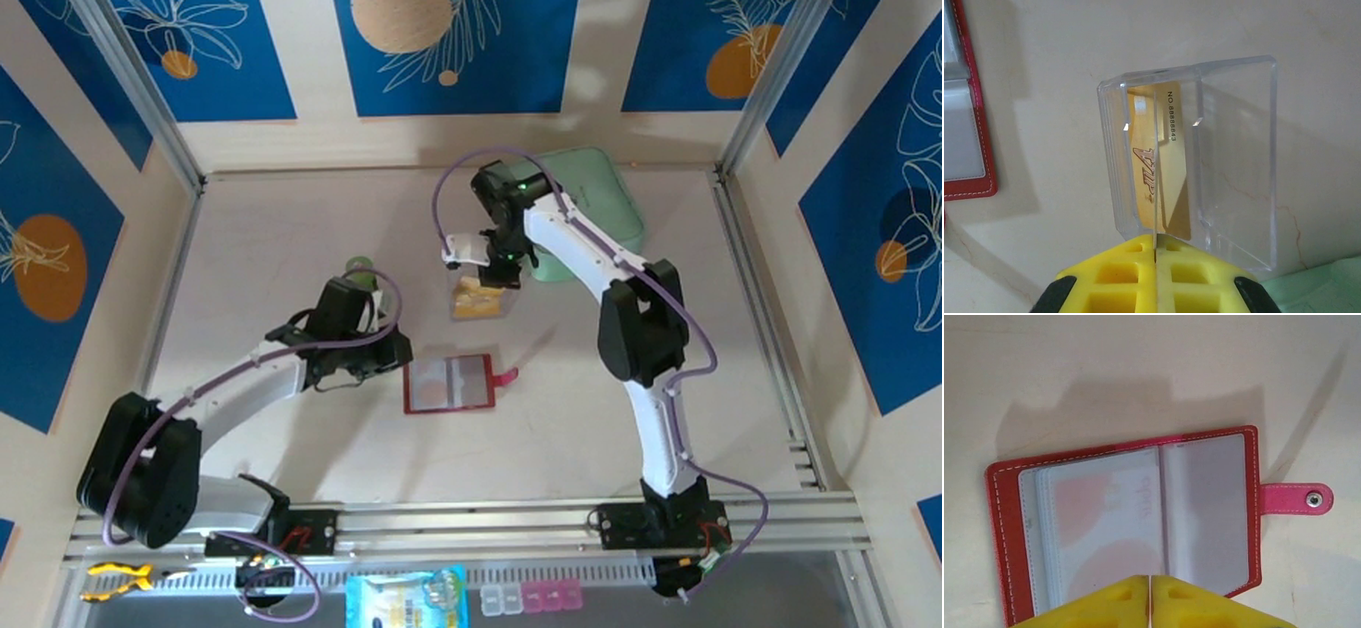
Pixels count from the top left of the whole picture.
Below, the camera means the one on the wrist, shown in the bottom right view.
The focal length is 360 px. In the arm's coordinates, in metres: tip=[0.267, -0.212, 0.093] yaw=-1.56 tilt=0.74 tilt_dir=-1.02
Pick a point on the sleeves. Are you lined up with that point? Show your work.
Sleeves: at (1204, 506)
Where the gripper would land if lowered vertically: (1048, 534)
Offset right in the picture ~ 0.090 m
Offset up in the picture ~ -0.002 m
Picture right, in the arm's axes = (cos(yaw), sin(yaw)) = (cos(-1.56), sin(-1.56)) = (0.011, -1.000)
Picture up, in the arm's axes = (-sin(yaw), cos(yaw)) = (1.000, 0.011)
Move = offset right * picture right + offset up * picture up = 0.090 * (0.011, -1.000) + (-0.002) * (1.000, 0.011) = (-0.001, -0.090) m
Target = tip + move = (0.267, -0.212) + (-0.001, -0.090) = (0.266, -0.302) m
Distance to move = sqrt((-0.001)**2 + (-0.090)**2) = 0.090 m
Lined up (within 0.02 m)? 0.090 >= 0.02, so no
